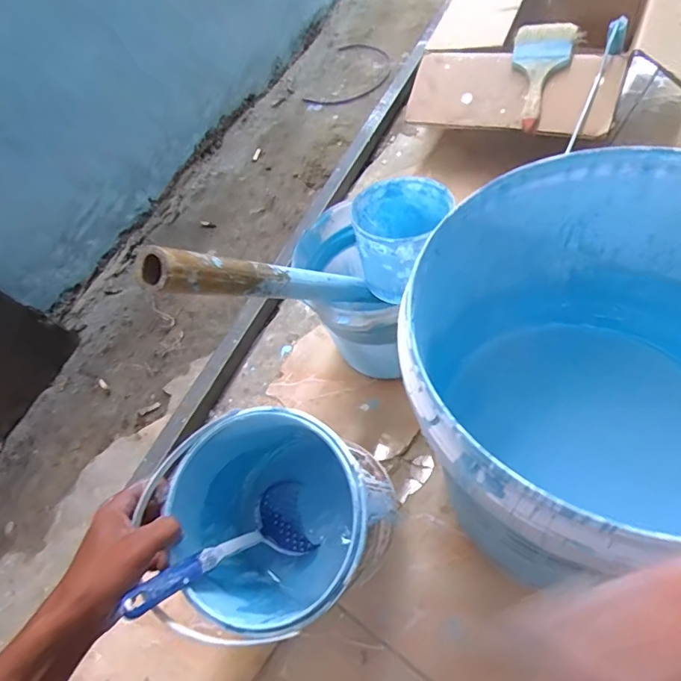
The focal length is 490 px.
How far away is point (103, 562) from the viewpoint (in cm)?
38.5

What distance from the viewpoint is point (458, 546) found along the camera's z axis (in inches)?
22.91

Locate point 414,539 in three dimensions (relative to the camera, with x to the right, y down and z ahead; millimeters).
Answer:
(91, 246, 600)

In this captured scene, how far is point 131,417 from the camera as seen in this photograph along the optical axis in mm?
827

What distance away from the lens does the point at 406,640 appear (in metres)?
0.55

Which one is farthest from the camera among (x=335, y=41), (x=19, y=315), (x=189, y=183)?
(x=335, y=41)

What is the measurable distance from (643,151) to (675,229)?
88 millimetres

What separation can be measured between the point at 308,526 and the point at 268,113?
41.30 inches

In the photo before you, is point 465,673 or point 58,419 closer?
point 465,673

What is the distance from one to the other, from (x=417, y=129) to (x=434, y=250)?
76.6 cm

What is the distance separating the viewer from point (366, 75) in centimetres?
119.9

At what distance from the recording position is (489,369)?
0.58 meters

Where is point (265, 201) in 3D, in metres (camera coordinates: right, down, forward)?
(-0.158, -0.293, 1.022)

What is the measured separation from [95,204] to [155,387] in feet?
1.34

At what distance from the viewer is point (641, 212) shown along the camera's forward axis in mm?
433

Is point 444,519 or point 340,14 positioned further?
point 340,14

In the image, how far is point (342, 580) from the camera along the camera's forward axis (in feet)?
1.24

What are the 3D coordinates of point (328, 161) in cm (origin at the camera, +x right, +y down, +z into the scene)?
(-2.7, -39.0, 106.0)

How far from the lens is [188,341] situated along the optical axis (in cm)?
87.2

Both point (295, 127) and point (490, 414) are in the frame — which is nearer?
point (490, 414)

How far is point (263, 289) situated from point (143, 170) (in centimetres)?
75.7

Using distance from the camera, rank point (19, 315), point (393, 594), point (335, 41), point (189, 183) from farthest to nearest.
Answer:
point (335, 41) → point (189, 183) → point (19, 315) → point (393, 594)

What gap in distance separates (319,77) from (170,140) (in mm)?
437
